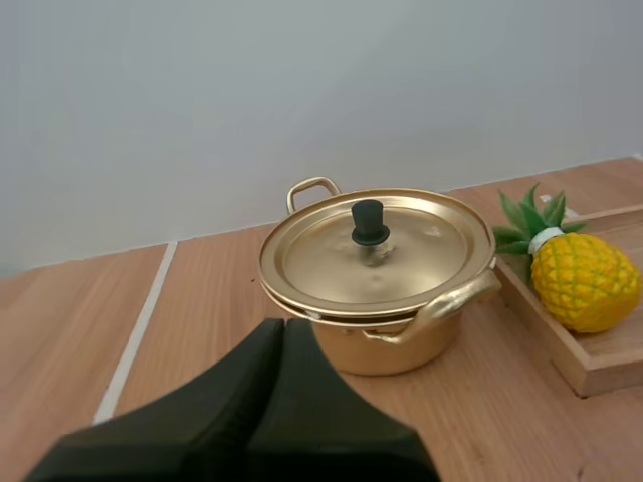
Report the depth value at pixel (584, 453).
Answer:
Somewhere near 210 mm.
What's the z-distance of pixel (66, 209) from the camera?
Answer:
I'd say 448 mm.
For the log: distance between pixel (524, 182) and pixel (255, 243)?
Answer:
roughly 344 mm
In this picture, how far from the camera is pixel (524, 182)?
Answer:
It's about 492 mm away.
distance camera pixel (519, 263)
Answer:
Around 316 mm.
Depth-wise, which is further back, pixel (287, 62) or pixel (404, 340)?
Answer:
The farther one is pixel (287, 62).
